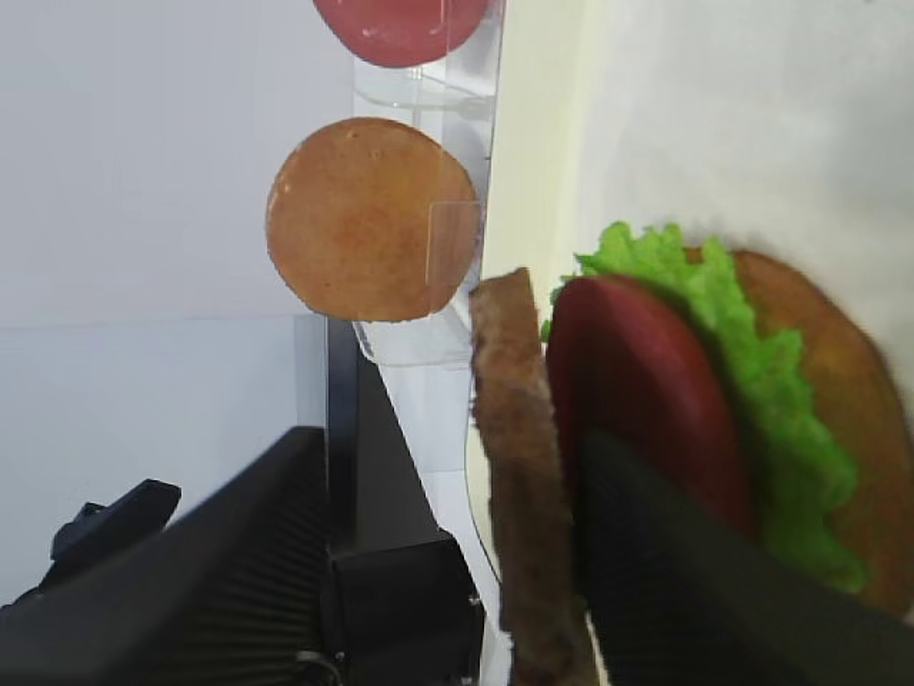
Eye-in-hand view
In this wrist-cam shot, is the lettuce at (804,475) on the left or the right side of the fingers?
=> right
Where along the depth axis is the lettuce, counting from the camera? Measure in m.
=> 0.12 m
